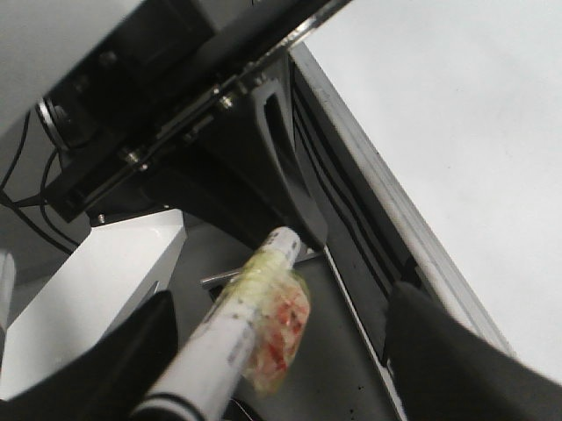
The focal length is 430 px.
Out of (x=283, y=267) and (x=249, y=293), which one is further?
(x=283, y=267)

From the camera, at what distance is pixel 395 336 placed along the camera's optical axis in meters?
0.11

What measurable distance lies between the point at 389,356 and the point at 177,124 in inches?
4.06

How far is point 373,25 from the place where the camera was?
40.7 cm

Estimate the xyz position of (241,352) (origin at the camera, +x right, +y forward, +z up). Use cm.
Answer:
(-0.9, 9.5, -3.3)

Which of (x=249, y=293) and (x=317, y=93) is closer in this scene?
(x=249, y=293)

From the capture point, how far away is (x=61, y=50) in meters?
0.11

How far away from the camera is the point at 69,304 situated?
1.496 feet

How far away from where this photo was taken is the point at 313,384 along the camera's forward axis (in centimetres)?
106.5

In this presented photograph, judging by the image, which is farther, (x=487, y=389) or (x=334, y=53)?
(x=334, y=53)

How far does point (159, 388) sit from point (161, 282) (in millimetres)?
422

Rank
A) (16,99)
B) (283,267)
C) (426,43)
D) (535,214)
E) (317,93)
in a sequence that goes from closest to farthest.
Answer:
(16,99), (283,267), (535,214), (426,43), (317,93)

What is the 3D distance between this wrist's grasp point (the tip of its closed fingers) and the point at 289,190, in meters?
0.06

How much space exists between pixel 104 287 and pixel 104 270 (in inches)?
0.68

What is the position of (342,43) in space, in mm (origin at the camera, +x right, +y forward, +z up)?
(58, 427, 156)

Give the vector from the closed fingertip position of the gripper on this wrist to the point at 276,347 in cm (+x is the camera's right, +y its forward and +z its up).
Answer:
(-0.3, 0.0, -0.8)

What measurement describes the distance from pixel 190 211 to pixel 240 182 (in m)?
0.03

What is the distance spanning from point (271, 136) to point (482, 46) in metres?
0.23

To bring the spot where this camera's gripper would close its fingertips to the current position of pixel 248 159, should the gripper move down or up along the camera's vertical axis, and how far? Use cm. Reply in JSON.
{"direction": "up", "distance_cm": 4.8}

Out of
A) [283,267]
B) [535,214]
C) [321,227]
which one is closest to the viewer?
[283,267]

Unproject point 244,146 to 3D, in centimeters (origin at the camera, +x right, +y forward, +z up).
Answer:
(-1.5, 16.1, 2.0)

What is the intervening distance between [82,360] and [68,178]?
12.0cm

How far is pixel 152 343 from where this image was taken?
9.1 cm

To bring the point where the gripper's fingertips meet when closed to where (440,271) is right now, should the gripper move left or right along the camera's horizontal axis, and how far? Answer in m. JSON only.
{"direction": "right", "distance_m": 0.099}

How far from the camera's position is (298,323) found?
0.411ft

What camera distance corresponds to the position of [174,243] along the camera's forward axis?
0.46 meters

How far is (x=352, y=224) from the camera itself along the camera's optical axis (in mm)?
580
